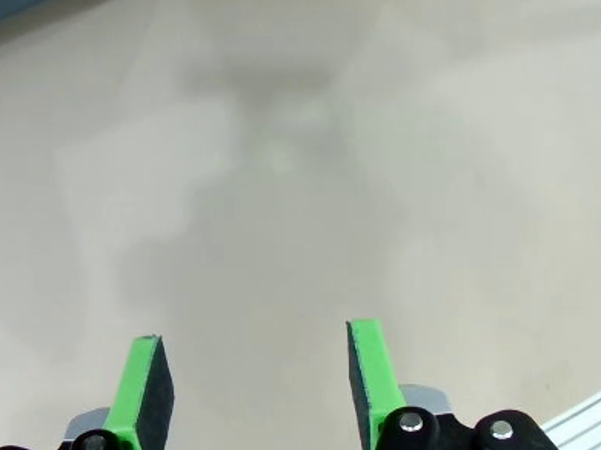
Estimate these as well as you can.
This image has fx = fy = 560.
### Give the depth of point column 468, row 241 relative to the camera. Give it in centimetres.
32.4 centimetres from the camera.

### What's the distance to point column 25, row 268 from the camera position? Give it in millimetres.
299 millimetres, roughly.

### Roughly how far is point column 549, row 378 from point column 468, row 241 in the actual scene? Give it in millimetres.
~121 millimetres

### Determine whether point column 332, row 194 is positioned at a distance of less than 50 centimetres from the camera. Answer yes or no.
yes

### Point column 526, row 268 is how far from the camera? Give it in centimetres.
Approximately 33.1 centimetres.

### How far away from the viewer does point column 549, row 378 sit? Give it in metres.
About 0.347 metres.

